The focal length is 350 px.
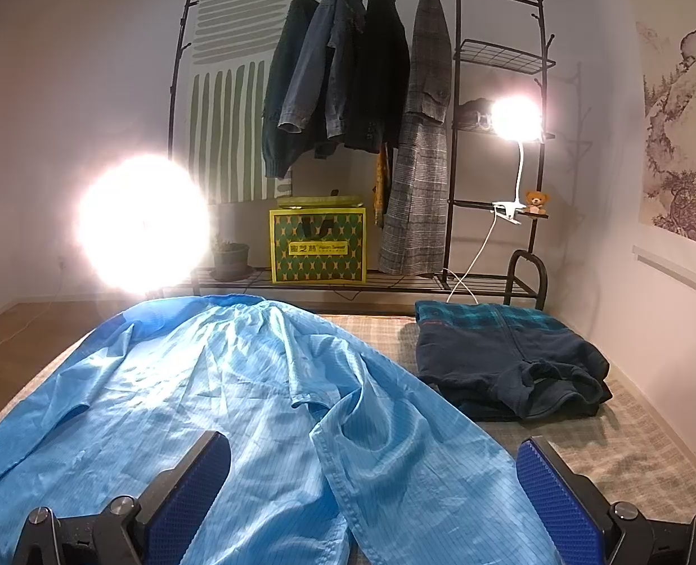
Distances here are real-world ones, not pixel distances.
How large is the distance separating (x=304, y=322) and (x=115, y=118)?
1.517 metres

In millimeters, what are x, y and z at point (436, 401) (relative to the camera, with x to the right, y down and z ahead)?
(117, 157, 429)

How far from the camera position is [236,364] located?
0.539 meters

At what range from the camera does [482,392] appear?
43.0 cm

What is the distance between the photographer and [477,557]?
0.227 m

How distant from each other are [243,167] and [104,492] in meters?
1.163

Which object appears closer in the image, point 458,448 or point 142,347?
point 458,448

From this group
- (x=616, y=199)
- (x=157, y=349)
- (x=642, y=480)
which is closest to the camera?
(x=642, y=480)

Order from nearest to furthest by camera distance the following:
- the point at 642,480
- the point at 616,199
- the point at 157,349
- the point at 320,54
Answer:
the point at 642,480
the point at 157,349
the point at 320,54
the point at 616,199

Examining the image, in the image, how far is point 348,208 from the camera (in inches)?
46.65

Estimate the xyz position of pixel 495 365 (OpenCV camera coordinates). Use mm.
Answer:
(231, 126, 492)

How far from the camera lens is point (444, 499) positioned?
11.86 inches

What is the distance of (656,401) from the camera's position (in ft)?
2.583

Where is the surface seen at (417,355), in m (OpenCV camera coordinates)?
(0.107, 0.112, 0.519)

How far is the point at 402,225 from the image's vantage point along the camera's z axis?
3.403ft

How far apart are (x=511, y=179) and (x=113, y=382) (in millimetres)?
1632

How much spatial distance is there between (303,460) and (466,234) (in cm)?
151.1

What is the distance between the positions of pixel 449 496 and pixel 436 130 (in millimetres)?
1005

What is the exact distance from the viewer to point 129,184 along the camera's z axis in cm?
75.0

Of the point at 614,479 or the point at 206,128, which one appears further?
the point at 206,128

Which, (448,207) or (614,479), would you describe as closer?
(614,479)

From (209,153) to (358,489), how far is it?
127.5 cm

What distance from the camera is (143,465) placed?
12.65 inches
